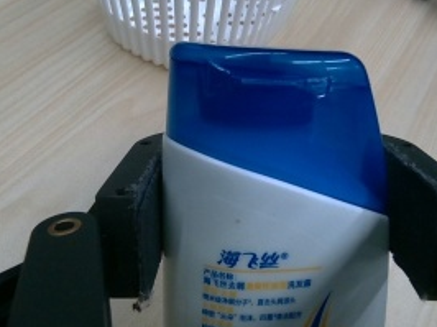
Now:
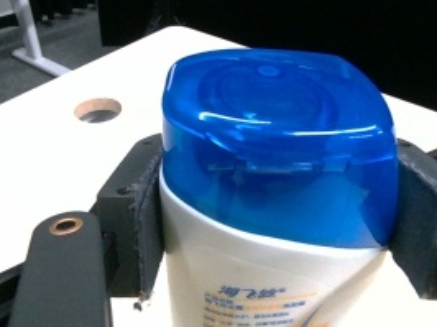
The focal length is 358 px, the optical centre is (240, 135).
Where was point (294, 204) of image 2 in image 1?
moved
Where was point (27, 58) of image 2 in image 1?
out of view
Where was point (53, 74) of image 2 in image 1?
out of view
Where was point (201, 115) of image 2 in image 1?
moved
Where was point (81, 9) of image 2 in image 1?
out of view
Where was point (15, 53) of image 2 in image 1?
out of view
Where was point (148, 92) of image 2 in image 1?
out of view
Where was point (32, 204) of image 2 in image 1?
out of view
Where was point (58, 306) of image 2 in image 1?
on the gripper
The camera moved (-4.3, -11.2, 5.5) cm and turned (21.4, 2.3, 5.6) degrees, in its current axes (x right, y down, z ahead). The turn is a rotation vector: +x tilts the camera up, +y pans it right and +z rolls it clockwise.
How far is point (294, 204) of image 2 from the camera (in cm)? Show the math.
In image 1: it moved, so can't triangulate
Depth ≈ 6.9 cm
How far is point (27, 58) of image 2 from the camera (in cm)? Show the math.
In image 1: out of view, so can't triangulate
Depth ≈ 160.0 cm
